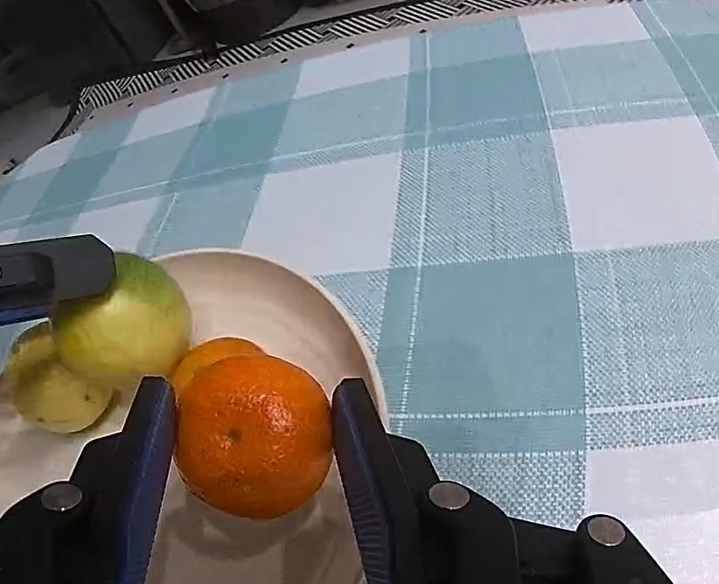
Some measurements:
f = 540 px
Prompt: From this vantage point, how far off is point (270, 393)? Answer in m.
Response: It's about 0.115 metres away.

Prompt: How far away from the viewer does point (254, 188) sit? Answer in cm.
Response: About 28.1 centimetres.

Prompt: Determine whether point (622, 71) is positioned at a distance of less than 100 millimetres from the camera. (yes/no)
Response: No.

